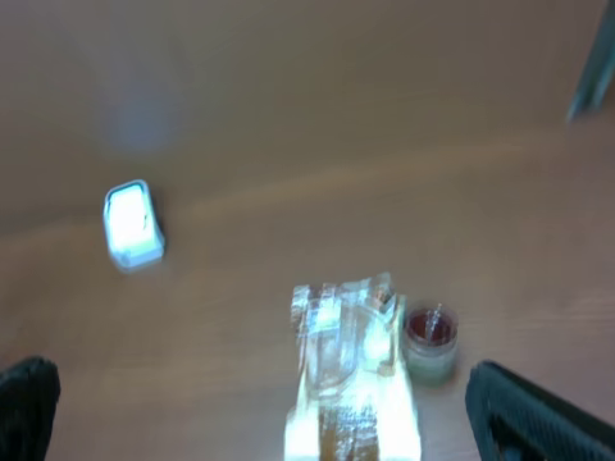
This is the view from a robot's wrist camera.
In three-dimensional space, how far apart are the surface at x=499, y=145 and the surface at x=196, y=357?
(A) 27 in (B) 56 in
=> (A)
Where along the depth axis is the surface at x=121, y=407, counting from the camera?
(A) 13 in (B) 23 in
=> (B)
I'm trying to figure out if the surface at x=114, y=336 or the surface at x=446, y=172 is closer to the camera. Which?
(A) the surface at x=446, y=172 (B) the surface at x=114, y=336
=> (B)
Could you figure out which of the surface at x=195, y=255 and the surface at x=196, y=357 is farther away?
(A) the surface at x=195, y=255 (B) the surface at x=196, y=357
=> (A)
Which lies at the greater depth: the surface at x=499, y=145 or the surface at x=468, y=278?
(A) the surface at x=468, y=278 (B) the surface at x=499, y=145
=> (B)
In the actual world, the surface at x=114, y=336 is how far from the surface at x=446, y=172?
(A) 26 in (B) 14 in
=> (A)
